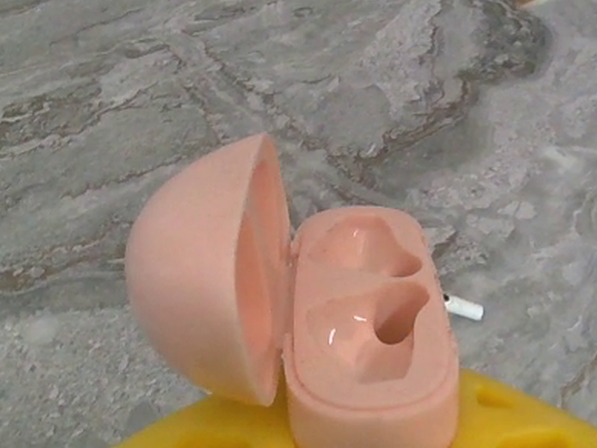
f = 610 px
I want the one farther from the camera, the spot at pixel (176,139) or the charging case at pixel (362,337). That would be the spot at pixel (176,139).
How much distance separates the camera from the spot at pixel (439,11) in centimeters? 39 centimeters from the camera.
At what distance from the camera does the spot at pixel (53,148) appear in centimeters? Around 30 centimeters.
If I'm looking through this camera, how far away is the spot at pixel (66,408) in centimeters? Its depth is about 21 centimeters.
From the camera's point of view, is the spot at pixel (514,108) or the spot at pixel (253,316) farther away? The farther one is the spot at pixel (514,108).
